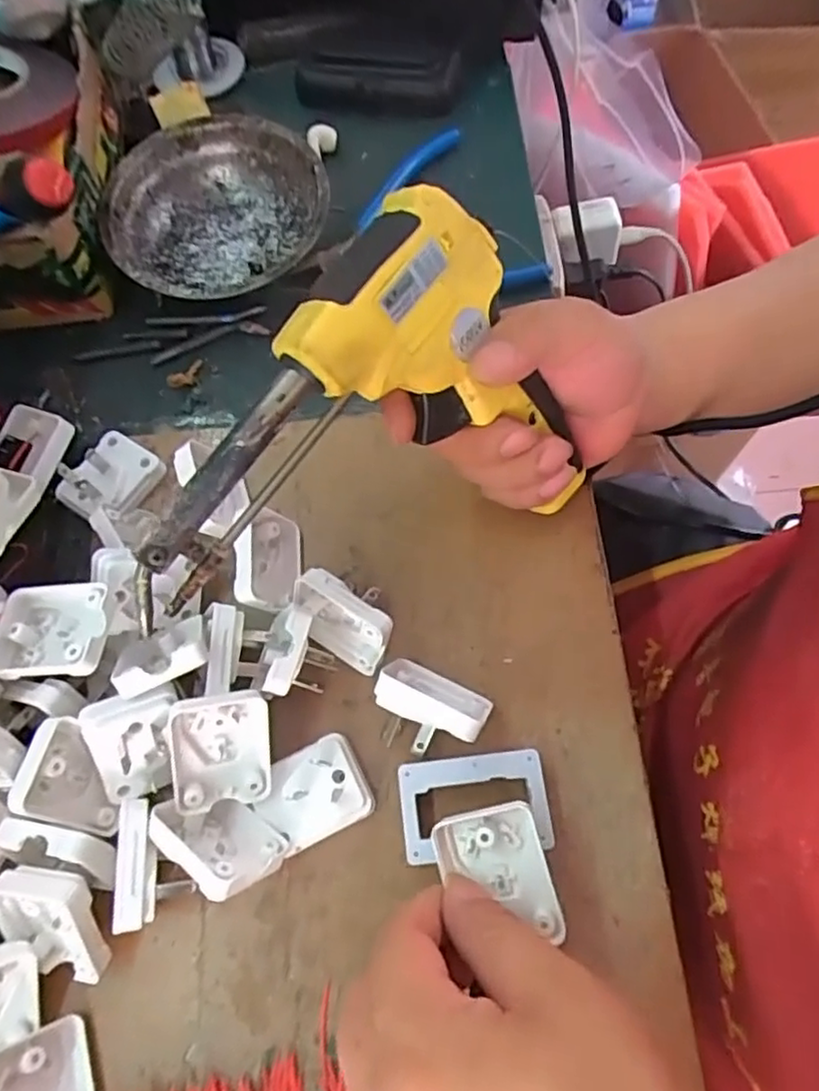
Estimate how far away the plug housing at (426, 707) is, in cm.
29.1
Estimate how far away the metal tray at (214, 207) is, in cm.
39.6
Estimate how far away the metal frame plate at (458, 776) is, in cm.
28.5
